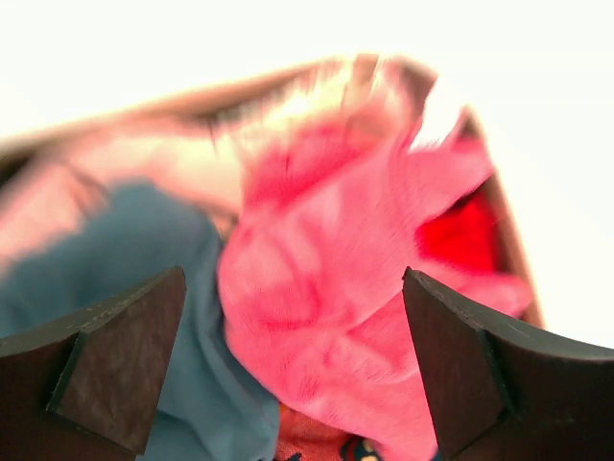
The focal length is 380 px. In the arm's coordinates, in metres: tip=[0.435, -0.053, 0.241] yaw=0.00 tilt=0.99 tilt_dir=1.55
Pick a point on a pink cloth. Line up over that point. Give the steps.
Pink cloth: pixel (345, 289)
Where the gripper would land: (295, 277)
Offset right in the picture ~ 0.032 m
Offset up in the picture ~ -0.007 m
Picture right, in the arm's axes = (cos(yaw), sin(yaw)) = (cos(0.00), sin(0.00)) = (1.000, 0.000)
Picture up, in the arm's axes = (-sin(yaw), cos(yaw)) = (0.000, 1.000)
Move = offset right * picture right + offset up * picture up = 0.032 * (1.000, 0.000) + (-0.007) * (0.000, 1.000) = (0.032, -0.007) m
New position = tip + move = (0.435, -0.053) + (0.032, -0.007) = (0.467, -0.060) m
Distance to move = sqrt(0.032**2 + (-0.007)**2) = 0.033 m
Already lined up (within 0.02 m)? 0.033 >= 0.02, so no
